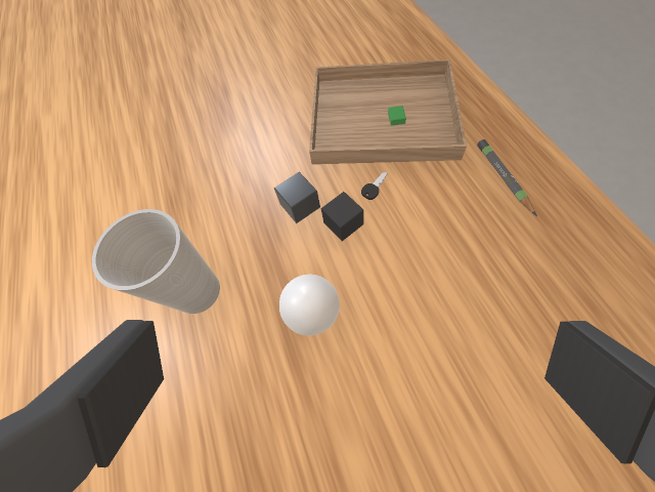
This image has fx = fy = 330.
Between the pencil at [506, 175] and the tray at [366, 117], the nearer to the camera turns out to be the pencil.
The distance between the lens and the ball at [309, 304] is 0.275 m.
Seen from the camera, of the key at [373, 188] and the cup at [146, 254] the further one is the key.
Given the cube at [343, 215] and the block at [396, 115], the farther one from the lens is the block.
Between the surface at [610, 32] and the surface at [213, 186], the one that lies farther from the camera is the surface at [610, 32].
